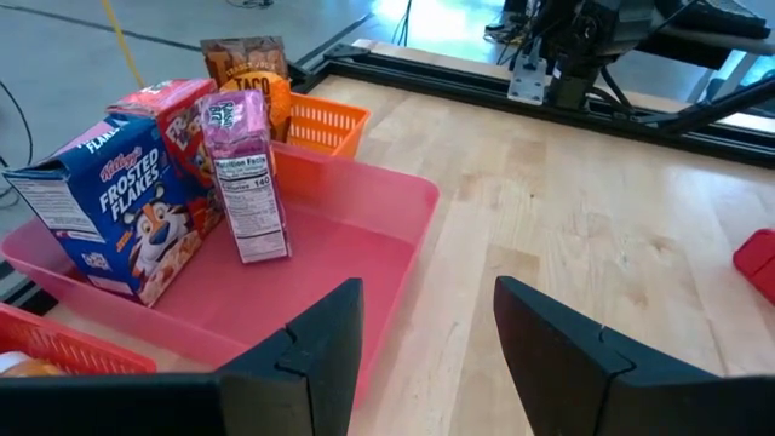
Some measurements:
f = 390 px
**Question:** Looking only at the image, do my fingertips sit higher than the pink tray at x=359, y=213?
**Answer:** No.

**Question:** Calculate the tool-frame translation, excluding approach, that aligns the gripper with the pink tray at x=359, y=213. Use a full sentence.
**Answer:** Aligning the claw with the pink tray at x=359, y=213 in the end effector's frame takes 4 centimetres left and 6 centimetres down.

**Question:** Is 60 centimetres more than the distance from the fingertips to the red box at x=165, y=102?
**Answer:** Yes.

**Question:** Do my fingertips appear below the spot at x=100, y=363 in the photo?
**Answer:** No.

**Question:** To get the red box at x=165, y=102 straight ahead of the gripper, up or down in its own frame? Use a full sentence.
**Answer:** For pointing at the red box at x=165, y=102, the required vertical shift in the gripper frame is up.

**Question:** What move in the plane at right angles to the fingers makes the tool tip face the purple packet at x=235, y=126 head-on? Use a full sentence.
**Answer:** In the plane normal to the approach direction, the tool must move to align with the purple packet by 11 centimetres left and 3 centimetres up.

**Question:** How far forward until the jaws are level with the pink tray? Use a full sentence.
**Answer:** The fingertips would come level with the pink tray after a forward move of 25 centimetres.

